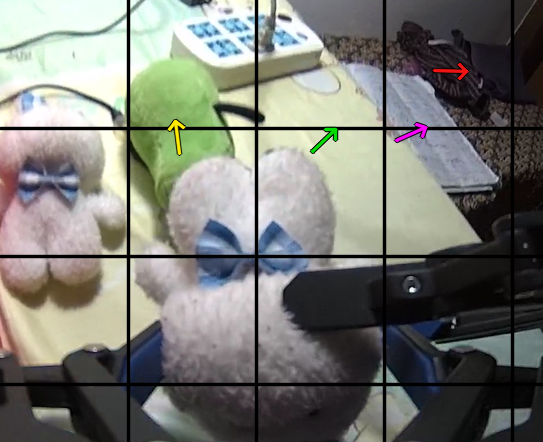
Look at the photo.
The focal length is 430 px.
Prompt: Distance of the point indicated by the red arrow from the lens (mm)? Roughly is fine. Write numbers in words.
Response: Seven hundred eighty-eight millimetres.

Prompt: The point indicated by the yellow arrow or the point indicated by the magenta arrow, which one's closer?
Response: The point indicated by the yellow arrow.

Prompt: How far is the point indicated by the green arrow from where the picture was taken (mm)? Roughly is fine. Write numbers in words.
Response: Four hundred thirty-two millimetres.

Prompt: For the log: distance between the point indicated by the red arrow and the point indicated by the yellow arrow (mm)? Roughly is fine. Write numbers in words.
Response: Seven hundred twenty-eight millimetres.

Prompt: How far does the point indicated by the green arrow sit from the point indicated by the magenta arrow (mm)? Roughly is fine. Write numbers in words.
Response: Three hundred forty millimetres.

